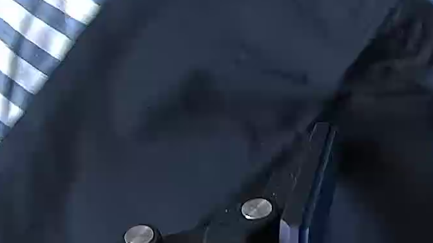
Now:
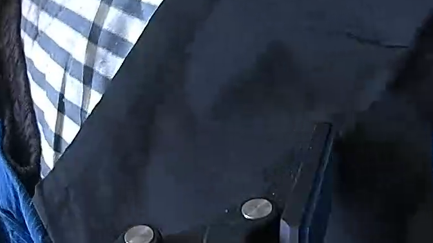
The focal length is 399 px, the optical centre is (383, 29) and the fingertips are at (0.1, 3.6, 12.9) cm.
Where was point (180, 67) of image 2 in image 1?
[103, 88]
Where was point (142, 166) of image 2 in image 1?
[60, 187]
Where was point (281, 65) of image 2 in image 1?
[205, 94]
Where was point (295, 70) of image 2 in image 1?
[220, 100]
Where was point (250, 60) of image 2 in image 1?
[174, 87]
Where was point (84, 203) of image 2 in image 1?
[0, 222]
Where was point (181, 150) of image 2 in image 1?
[101, 172]
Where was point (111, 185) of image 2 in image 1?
[27, 205]
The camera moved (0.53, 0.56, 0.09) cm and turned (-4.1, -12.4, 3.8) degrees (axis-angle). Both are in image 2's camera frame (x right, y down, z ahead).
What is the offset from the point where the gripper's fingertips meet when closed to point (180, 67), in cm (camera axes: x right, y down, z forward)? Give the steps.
In image 1: (103, 88)
Lens distortion: too large to triangulate
Estimated depth ≈ 16.5 cm
Right of the camera ≈ -9.2 cm
Down from the camera ≈ 1.7 cm
From the fingertips = (right, down, depth) - fingertips = (-9.2, 1.7, 16.5) - (0.1, 3.6, 12.9) = (-9.3, -1.9, 3.6) cm
If I closed now, would that point be between the fingertips? no
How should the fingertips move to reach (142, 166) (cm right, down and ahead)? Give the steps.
In image 1: (60, 187)
Lens distortion: too large to triangulate
Estimated depth ≈ 15.0 cm
Right of the camera ≈ -11.0 cm
Down from the camera ≈ 6.3 cm
From the fingertips = (right, down, depth) - fingertips = (-11.0, 6.3, 15.0) - (0.1, 3.6, 12.9) = (-11.1, 2.7, 2.1) cm
If I closed now, would that point be between the fingertips? no
